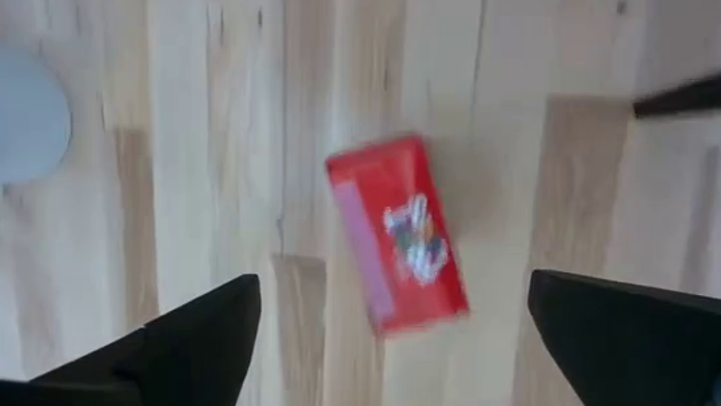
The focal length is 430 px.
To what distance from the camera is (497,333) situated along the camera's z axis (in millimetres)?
303

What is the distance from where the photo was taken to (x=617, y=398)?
0.244 feet

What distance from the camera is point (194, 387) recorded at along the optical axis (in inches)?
2.88

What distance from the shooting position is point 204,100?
0.317 metres

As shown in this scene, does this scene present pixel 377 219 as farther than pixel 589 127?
No

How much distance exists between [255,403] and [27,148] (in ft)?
0.825

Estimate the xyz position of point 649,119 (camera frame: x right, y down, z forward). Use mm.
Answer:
(180, -52, 272)

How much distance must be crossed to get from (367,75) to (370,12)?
0.133ft

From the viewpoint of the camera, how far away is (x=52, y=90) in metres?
0.318

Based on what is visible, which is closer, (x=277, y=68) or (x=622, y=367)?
(x=622, y=367)

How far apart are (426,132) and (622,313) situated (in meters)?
0.228

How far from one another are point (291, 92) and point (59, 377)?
10.48 inches

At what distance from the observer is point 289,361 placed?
33.1cm

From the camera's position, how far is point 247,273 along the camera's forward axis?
0.327m

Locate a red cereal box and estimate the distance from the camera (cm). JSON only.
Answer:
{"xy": [398, 234], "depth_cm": 18.0}

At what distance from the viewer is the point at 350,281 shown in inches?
12.42

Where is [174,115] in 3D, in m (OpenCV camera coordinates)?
(-0.139, -0.065, 0.322)

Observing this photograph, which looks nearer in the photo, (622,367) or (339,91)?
(622,367)
